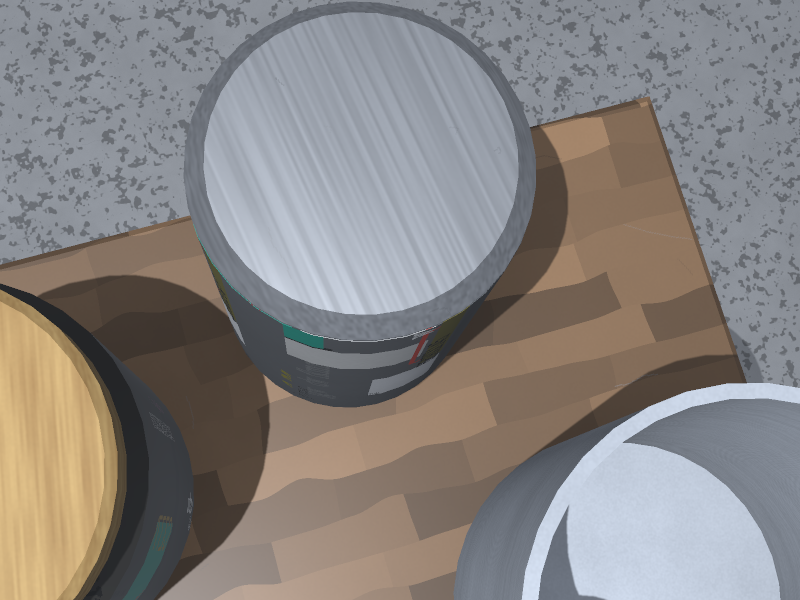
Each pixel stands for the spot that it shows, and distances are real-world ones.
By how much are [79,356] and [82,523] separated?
0.099 ft

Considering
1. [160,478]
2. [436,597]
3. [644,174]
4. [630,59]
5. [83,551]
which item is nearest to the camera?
[83,551]

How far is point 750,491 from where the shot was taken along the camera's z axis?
0.33 meters

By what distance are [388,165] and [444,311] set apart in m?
0.03

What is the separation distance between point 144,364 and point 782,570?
0.18 meters

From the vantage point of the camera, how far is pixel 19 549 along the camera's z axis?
21.6 cm

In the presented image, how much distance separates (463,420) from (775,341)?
3.357ft

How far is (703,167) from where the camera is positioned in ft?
4.35

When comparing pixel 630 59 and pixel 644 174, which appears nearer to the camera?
pixel 644 174

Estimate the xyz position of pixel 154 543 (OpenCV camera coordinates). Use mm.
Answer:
(-52, 52, 262)

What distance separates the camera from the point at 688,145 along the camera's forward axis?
1.33m

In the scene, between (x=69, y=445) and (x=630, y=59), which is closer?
(x=69, y=445)

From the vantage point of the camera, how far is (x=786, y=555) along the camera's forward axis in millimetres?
325

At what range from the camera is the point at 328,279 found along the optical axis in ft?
0.73

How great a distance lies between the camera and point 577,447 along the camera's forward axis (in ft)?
0.84

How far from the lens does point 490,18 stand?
52.84 inches

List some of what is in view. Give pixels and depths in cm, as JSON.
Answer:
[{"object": "can", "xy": [357, 195], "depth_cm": 22.5}]

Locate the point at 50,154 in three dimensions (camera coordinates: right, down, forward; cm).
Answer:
(-36.3, -15.1, 128.1)
